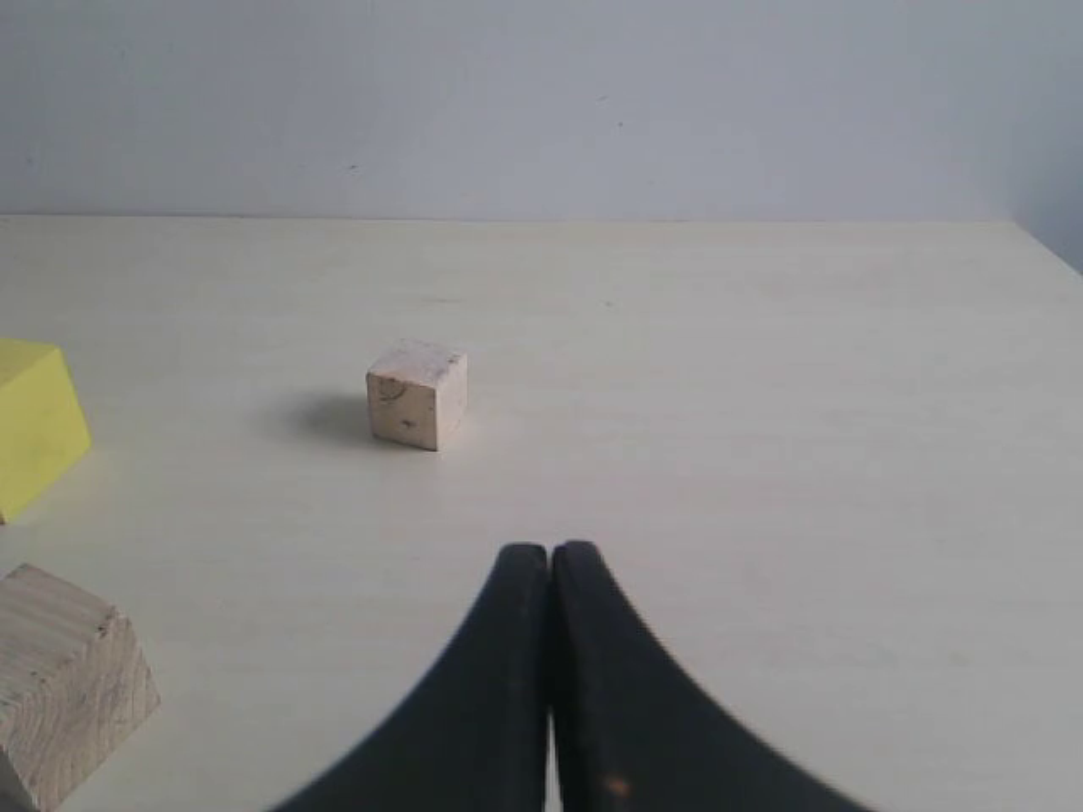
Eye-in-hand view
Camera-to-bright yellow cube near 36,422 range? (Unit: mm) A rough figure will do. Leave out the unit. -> 394
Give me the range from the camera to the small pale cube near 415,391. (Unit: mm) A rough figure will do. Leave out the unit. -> 419
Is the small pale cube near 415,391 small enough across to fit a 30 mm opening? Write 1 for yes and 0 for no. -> 0
